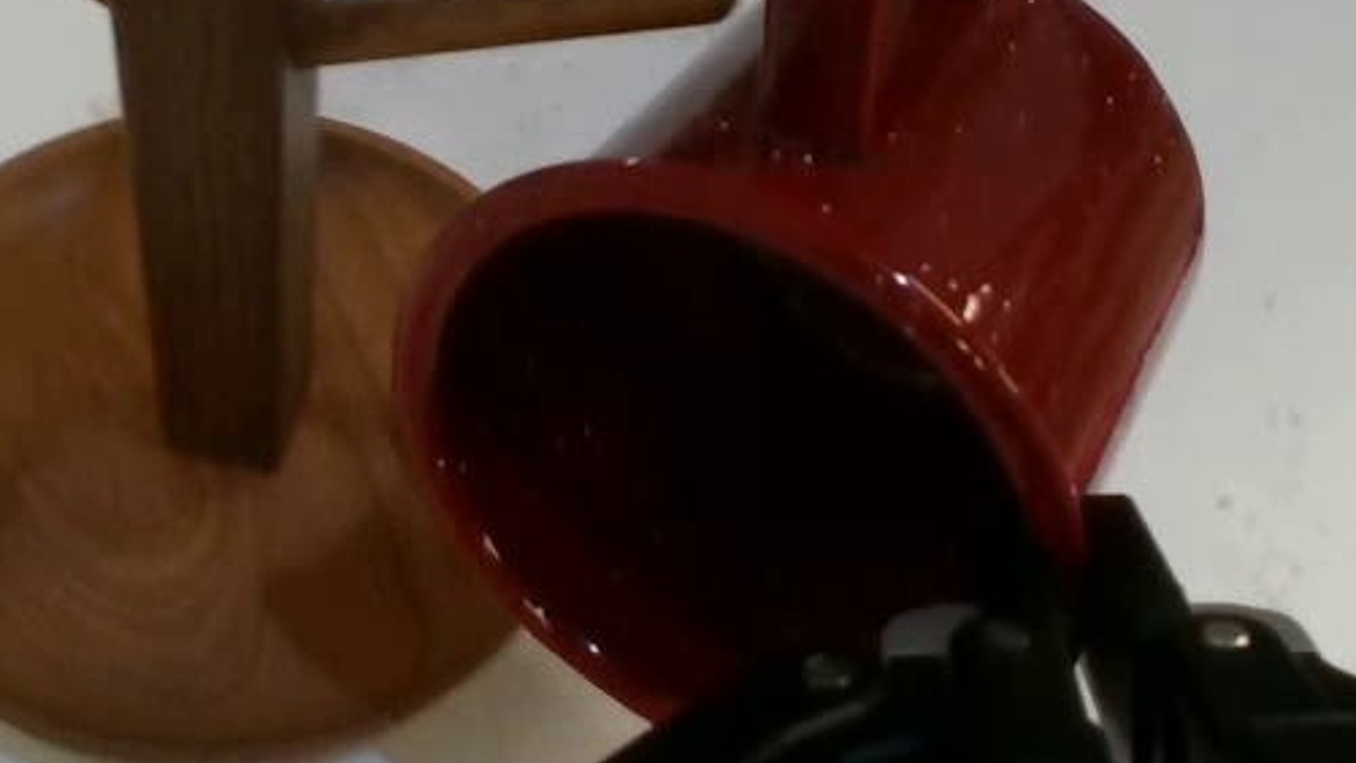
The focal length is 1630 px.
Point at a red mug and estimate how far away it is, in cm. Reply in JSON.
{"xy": [737, 372], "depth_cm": 24.7}
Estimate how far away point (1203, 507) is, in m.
0.395
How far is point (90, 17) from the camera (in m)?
0.401
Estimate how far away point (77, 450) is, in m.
0.335
